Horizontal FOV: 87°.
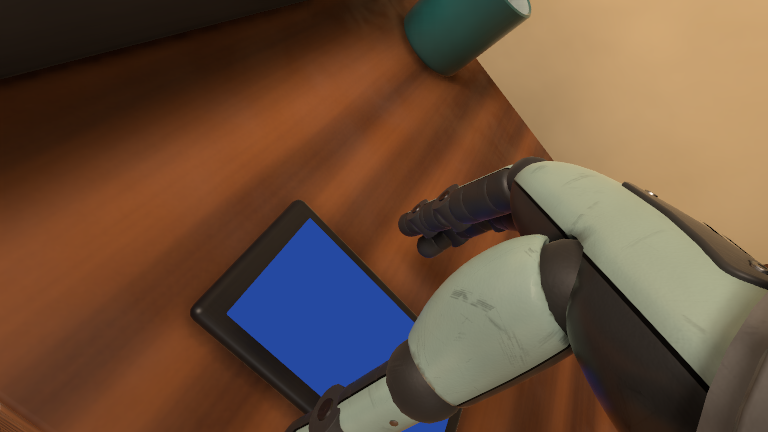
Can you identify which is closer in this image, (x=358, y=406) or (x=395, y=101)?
(x=358, y=406)

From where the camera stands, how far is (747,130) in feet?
1.82

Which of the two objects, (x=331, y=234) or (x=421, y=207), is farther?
(x=331, y=234)

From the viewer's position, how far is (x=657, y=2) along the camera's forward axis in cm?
51.2

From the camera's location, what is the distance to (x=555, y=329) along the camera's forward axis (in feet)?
0.24

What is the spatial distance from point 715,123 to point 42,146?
724mm

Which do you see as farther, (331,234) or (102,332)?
(331,234)

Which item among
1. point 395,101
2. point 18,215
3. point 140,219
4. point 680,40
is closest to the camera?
point 18,215

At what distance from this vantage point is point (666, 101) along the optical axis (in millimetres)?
573

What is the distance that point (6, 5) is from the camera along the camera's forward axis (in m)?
0.11

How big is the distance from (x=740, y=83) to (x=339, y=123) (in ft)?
1.91

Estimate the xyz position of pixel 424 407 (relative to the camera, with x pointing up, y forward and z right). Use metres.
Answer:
(-0.040, 0.086, 0.009)

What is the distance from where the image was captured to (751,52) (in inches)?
19.87

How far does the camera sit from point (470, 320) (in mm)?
77

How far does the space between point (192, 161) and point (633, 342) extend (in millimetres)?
161

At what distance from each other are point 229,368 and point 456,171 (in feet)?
0.66

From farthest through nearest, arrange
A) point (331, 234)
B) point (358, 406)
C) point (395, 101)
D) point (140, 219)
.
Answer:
point (395, 101) → point (331, 234) → point (140, 219) → point (358, 406)

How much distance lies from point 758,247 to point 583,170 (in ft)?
2.53

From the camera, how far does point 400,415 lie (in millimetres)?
91

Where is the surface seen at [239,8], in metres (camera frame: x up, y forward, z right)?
(0.101, 0.197, -0.070)

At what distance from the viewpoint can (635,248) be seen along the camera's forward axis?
6.4 centimetres

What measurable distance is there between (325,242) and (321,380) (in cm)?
5.7

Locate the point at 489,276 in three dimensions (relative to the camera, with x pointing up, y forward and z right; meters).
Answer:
(-0.012, 0.078, 0.020)
